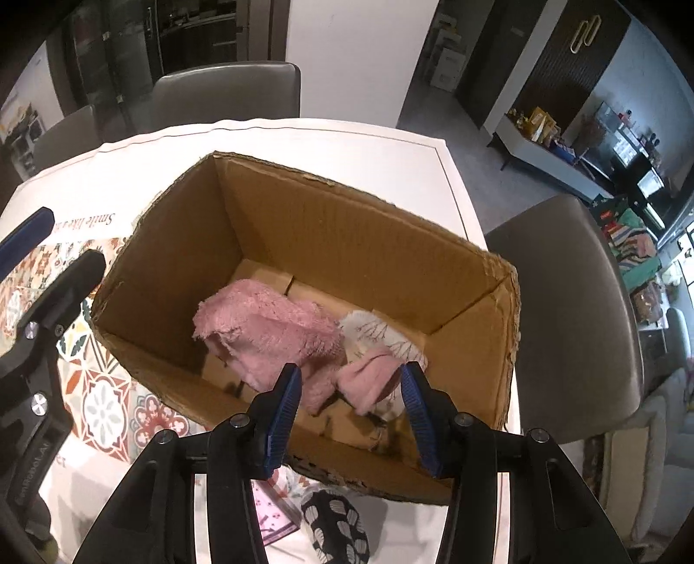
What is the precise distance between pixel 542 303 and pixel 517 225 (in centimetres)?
14.1

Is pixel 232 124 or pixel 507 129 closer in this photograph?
pixel 232 124

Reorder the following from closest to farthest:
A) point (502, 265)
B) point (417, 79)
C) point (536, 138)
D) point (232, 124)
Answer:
1. point (502, 265)
2. point (232, 124)
3. point (536, 138)
4. point (417, 79)

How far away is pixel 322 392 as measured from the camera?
0.21m

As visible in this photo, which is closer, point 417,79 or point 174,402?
point 174,402

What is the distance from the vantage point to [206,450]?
2.45 inches

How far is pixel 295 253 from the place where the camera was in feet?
0.75

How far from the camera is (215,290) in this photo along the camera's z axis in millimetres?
239

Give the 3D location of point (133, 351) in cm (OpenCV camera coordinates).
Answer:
(-13.3, 3.2, 12.2)

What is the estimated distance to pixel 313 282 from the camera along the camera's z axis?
0.861 ft

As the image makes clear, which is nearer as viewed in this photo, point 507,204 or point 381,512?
point 381,512

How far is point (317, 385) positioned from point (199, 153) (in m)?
0.41

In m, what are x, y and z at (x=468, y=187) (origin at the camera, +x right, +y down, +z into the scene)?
(0.778, -0.742, 1.540)

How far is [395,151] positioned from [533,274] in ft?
1.01

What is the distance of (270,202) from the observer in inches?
7.03

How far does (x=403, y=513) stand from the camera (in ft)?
0.67

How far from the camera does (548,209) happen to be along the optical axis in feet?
1.05

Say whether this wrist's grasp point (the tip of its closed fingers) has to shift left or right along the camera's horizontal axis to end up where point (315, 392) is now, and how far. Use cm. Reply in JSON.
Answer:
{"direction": "left", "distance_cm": 2.9}

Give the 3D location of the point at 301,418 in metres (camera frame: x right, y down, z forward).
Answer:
(-0.045, 0.109, 0.226)

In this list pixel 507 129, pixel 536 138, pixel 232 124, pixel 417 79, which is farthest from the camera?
pixel 417 79

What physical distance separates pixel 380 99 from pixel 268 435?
1.39 metres

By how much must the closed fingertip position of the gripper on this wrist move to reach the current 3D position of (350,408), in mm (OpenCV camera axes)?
(-1, 66, 107)

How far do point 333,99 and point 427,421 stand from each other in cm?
137.6

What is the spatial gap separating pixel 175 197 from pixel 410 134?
46.9cm

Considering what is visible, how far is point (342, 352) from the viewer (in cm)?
20.5

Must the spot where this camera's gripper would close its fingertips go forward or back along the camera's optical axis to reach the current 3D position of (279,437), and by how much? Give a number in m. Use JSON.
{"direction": "back", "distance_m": 0.053}

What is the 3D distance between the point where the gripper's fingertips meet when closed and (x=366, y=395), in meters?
0.06
